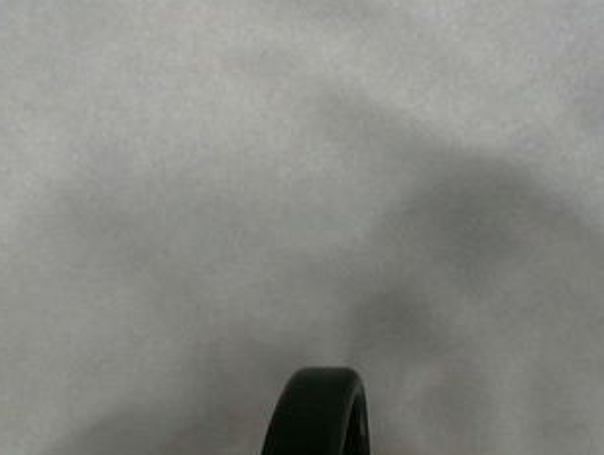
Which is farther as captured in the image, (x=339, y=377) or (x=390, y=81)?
(x=390, y=81)

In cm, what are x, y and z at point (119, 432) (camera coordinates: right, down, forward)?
(-5.1, 5.8, 21.8)

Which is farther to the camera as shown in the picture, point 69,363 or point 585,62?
point 69,363

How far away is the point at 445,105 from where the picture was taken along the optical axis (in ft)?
0.59

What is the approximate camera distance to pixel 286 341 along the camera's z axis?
0.668 ft

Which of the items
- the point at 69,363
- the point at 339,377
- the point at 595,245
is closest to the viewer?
the point at 339,377

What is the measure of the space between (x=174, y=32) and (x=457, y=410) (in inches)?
4.76

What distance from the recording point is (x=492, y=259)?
0.616 ft

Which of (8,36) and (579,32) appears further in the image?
(8,36)

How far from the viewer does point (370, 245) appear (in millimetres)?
193

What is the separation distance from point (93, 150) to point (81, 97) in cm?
1.4

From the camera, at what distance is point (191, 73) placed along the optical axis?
0.19 m

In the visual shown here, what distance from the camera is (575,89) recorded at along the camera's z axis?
17.5cm

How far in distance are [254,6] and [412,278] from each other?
0.254ft

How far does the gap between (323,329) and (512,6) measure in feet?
0.31

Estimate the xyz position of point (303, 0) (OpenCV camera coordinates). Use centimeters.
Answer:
(0.1, -5.4, 18.2)

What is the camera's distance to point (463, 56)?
0.18 metres

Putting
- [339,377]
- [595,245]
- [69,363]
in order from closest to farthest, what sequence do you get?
[339,377]
[595,245]
[69,363]

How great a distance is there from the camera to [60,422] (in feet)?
0.73

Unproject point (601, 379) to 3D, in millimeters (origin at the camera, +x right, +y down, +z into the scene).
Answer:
(77, 39, 190)

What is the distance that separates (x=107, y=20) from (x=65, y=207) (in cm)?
5.0

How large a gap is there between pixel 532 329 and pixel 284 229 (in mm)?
68

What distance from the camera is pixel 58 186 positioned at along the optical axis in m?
0.20
